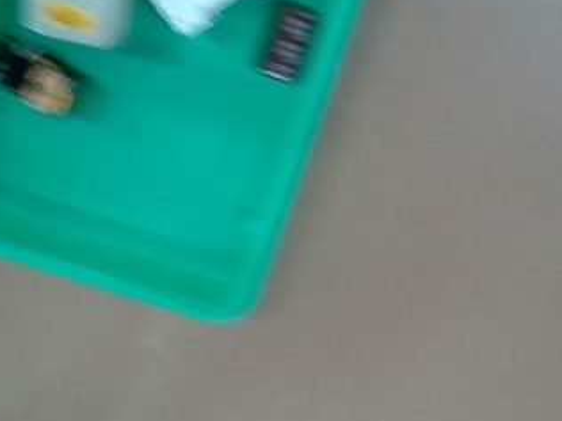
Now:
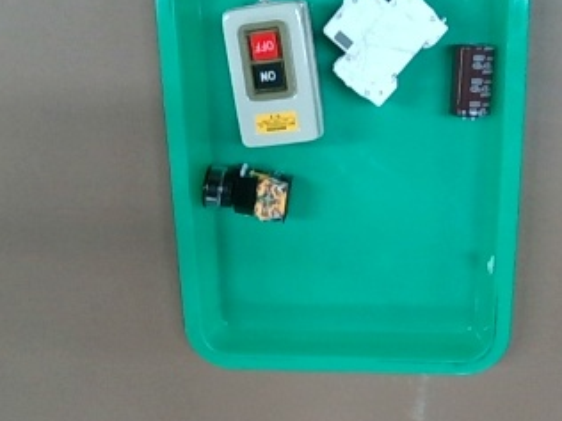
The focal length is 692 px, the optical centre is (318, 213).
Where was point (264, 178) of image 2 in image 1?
[46, 66]
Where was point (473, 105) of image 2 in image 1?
[277, 68]
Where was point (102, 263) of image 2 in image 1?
out of view
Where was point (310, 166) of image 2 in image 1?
[102, 69]
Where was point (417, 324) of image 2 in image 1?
[172, 258]
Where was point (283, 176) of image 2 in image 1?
[71, 70]
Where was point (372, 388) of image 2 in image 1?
[114, 304]
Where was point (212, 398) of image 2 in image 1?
out of view
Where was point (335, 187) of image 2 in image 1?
[124, 100]
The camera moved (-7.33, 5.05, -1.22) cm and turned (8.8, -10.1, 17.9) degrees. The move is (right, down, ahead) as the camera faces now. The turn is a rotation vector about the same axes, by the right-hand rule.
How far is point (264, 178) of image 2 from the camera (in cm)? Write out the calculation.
Match in image 1: (46, 66)
Lens distortion: small
Without the rotation = (46, 66) rotated by (-8.8, 10.1, -17.9) degrees = (166, 244)
Disparity in x = 166 - 264 = -98 px
Pixels from centre = 166 - 318 = -152 px
Depth = (focal length × move right - pixels from centre × move ahead) / disparity = (692 × (-7.33) - (-152) × (-1.22)) / (-98) = (-5072.36 - 185.44) / (-98) = -5257.8 / (-98) = 53.7 cm
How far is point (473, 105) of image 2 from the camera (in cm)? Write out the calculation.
Match in image 1: (277, 68)
Lens distortion: small
Without the rotation = (277, 68) rotated by (-8.8, 10.1, -17.9) degrees = (372, 175)
Disparity in x = 372 - 473 = -101 px
Pixels from centre = 372 - 318 = 54 px
Depth = (focal length × move right - pixels from centre × move ahead) / disparity = (692 × (-7.33) - 54 × (-1.22)) / (-101) = (-5072.36 - (-65.88)) / (-101) = -5006.48 / (-101) = 49.6 cm
